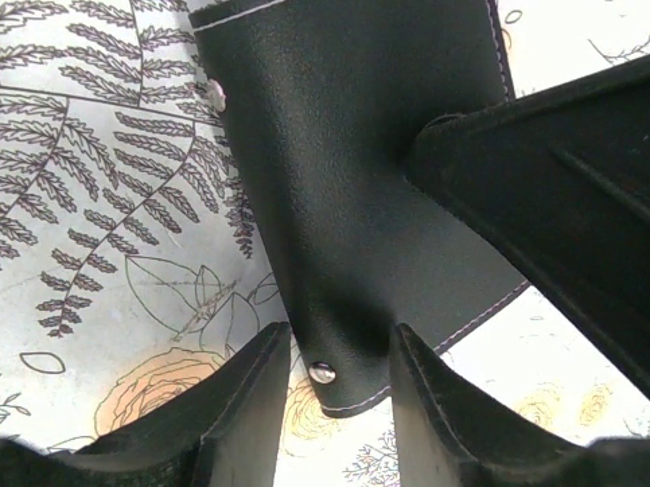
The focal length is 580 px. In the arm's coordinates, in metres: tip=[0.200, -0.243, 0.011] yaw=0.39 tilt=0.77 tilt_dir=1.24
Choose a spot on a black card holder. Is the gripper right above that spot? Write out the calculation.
Black card holder: at (354, 53)
Going straight down, the gripper lands at: (338, 334)
Error right in the picture ≈ 0.002 m
Error up in the picture ≈ 0.068 m
Picture right, in the arm's axes = (cos(yaw), sin(yaw)) = (cos(0.39), sin(0.39)) = (0.925, 0.380)
Picture up, in the arm's axes = (-sin(yaw), cos(yaw)) = (-0.380, 0.925)
Move = error right × picture right + error up × picture up = 0.002 × (0.925, 0.380) + 0.068 × (-0.380, 0.925) = (-0.024, 0.064) m
New position = tip + move = (0.200, -0.243) + (-0.024, 0.064) = (0.176, -0.179) m
Distance to move = √((-0.024)² + 0.064²) = 0.068 m
Lined up (within 0.02 m)? 0.068 ≥ 0.02, so no
